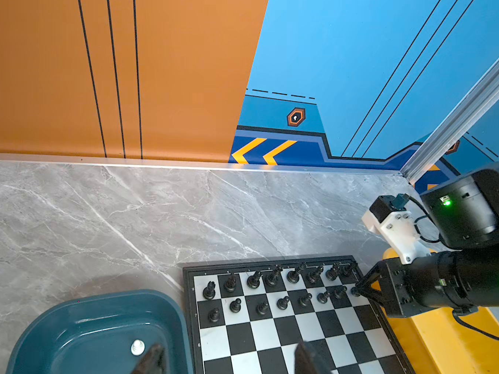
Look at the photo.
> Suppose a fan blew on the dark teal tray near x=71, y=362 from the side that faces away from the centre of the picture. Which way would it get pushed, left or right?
right
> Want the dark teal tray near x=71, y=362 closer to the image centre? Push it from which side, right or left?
left
